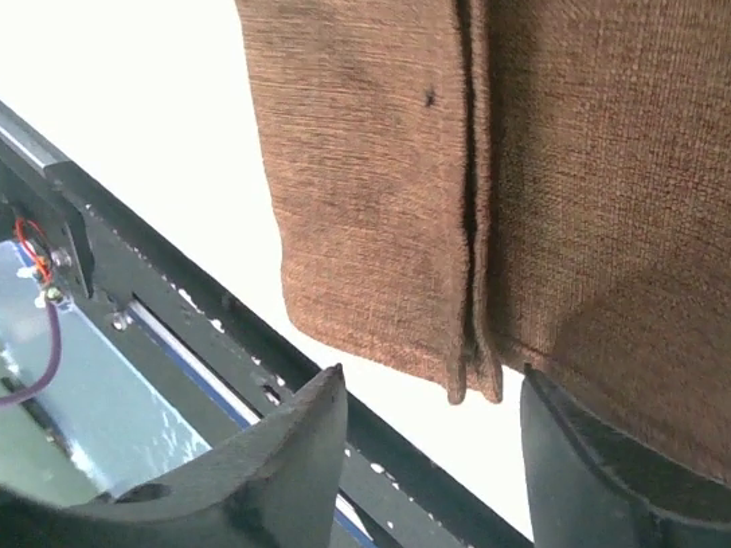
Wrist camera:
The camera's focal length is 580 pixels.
The approach depth from the fingertips to the cloth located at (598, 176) is about 0.7 inches.
Measured sideways from the fingers, the position of the cloth is 1.4 inches to the right.
